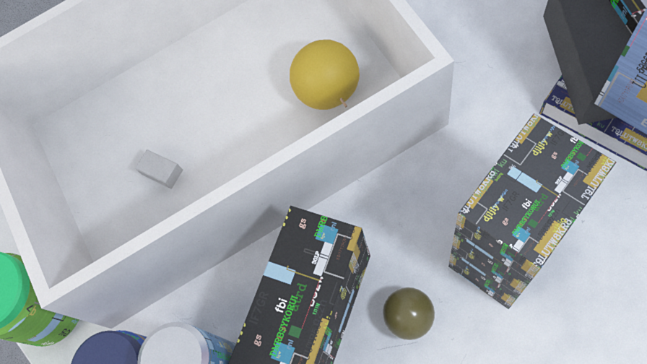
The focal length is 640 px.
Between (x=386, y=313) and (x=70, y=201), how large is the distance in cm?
34.7

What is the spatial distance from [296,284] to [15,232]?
234 millimetres

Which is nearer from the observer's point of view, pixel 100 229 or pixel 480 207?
pixel 480 207

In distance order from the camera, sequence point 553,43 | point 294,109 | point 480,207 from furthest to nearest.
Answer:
point 294,109, point 553,43, point 480,207

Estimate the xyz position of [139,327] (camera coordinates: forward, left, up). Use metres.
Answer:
(0.601, 0.173, -0.137)

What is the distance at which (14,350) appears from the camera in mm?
1558

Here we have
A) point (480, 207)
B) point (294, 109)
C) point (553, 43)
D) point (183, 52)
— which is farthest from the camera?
point (183, 52)

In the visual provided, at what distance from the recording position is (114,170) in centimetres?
66.0

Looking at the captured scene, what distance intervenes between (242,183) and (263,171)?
0.02 metres

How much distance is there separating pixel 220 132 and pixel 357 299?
0.22 m

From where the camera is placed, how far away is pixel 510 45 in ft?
2.13

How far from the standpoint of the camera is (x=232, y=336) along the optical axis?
58.5cm

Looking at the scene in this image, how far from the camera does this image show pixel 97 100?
0.69m

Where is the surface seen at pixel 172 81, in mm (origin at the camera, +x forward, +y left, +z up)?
(688, 163, 109)

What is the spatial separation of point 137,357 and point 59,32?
325 millimetres

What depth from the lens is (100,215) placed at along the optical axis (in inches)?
25.37

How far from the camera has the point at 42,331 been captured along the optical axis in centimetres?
56.3

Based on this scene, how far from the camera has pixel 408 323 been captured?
526 mm

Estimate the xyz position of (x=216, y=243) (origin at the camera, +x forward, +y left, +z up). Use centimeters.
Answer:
(56.9, 9.6, -5.5)

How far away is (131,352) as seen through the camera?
0.48 metres

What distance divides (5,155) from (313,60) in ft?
0.95

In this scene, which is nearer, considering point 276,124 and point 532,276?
point 532,276
